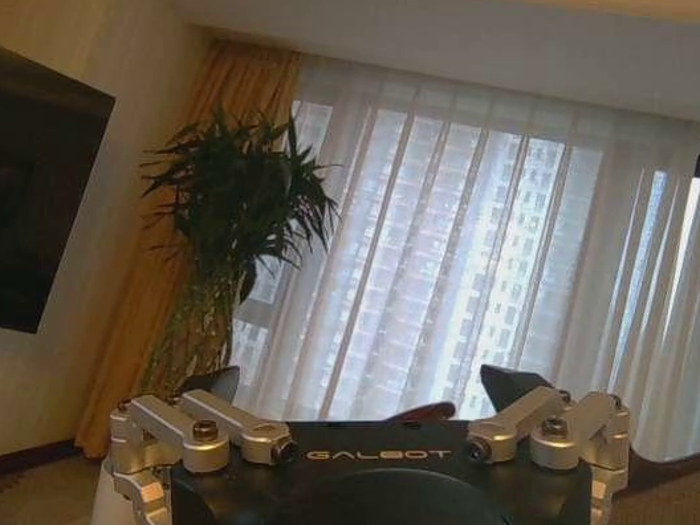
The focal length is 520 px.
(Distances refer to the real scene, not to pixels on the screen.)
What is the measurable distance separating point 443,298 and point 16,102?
189.3 cm

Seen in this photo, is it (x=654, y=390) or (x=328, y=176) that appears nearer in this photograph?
(x=654, y=390)

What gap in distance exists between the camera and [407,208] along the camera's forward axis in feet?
8.513

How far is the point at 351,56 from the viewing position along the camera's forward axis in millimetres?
2465

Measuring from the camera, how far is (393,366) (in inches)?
98.11

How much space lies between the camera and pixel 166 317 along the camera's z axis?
2.582 m

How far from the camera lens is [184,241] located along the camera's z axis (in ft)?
8.362

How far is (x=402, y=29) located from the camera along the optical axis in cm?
209.2

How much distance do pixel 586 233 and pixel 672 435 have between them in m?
0.927

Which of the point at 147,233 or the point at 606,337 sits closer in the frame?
the point at 606,337

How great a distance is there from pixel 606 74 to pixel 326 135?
1.327m

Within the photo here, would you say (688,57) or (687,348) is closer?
(688,57)

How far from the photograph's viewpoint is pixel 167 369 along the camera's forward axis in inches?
73.23

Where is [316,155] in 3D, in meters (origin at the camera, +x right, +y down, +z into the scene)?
(-0.175, -0.547, 2.672)

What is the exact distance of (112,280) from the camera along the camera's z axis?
2566 mm

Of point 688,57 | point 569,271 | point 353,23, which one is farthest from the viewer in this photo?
point 569,271

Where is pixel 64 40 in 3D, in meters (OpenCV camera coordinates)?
(-1.171, -0.910, 2.079)

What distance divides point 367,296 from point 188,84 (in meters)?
1.448

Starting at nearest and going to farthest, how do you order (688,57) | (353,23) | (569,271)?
(688,57), (353,23), (569,271)

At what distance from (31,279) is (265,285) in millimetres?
1115

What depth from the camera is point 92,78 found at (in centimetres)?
210.2

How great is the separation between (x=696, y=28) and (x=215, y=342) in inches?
74.47

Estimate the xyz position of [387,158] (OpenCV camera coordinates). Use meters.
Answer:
(0.189, -0.528, 2.653)
